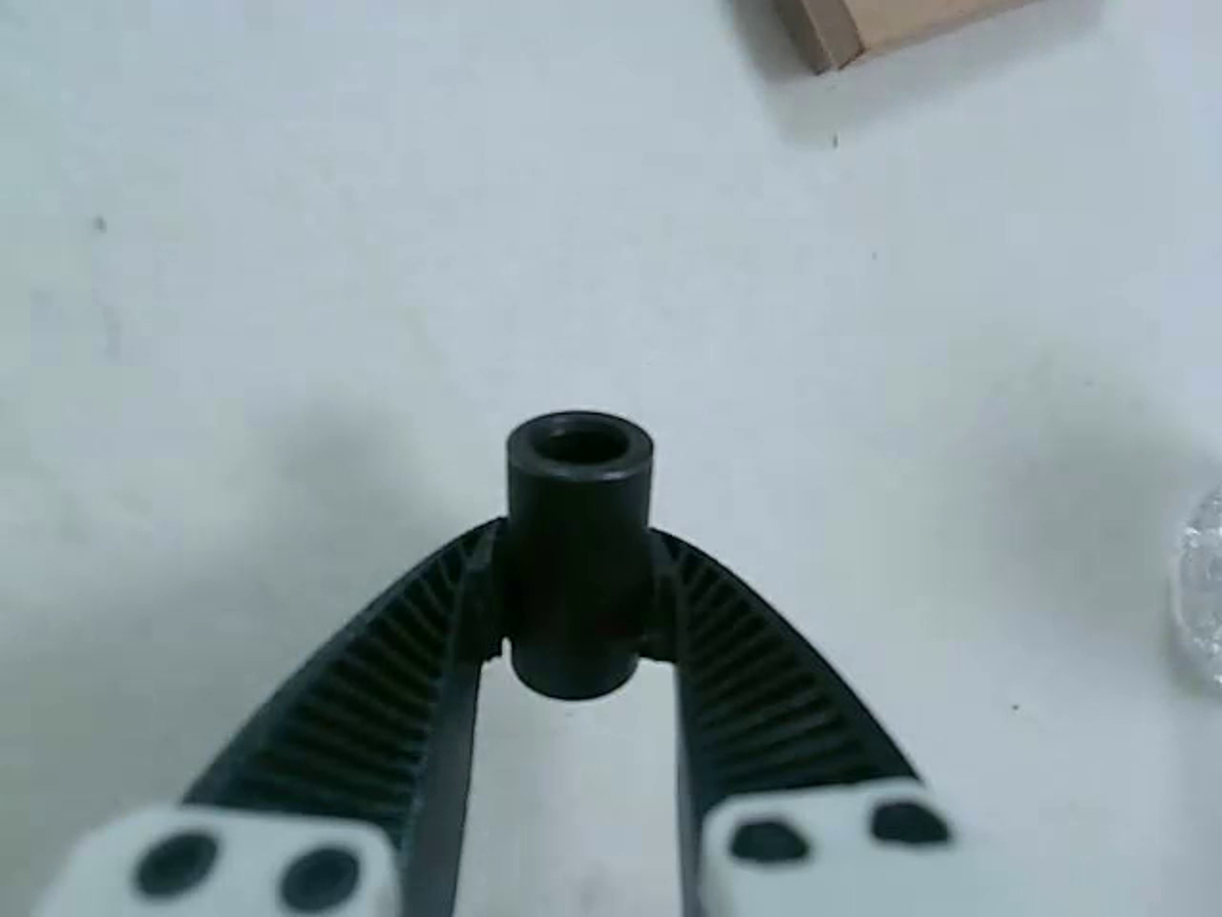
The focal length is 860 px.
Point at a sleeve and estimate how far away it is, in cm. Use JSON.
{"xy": [579, 526], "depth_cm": 11.1}
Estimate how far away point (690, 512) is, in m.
0.17
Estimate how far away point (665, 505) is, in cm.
16.5
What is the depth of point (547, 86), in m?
0.17
